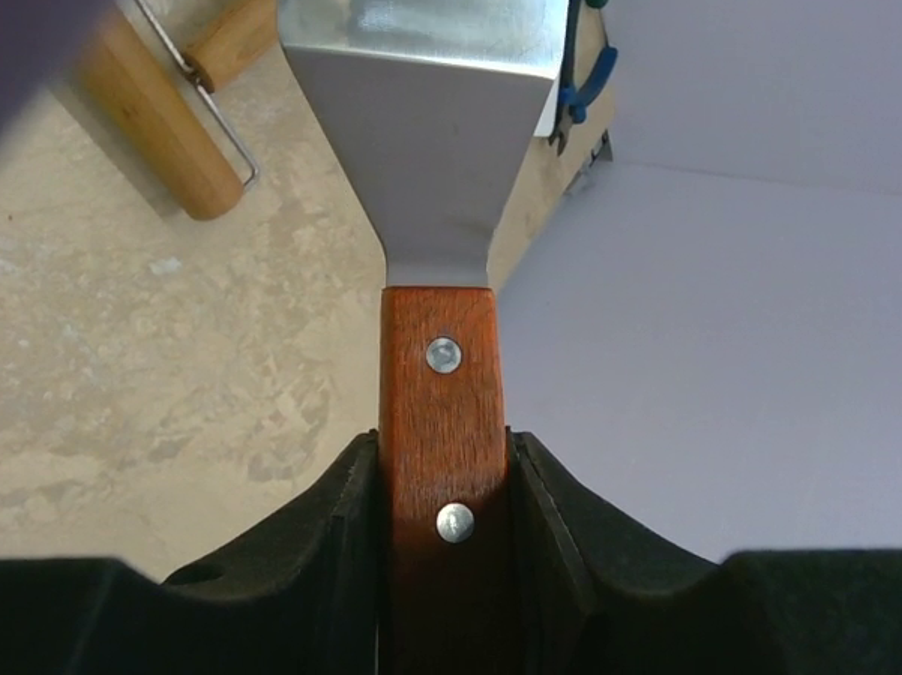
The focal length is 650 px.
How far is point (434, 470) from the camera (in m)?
0.114
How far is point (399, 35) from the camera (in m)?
0.088
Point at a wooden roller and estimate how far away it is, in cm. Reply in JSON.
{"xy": [126, 80], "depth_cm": 25.4}
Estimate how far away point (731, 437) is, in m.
0.497
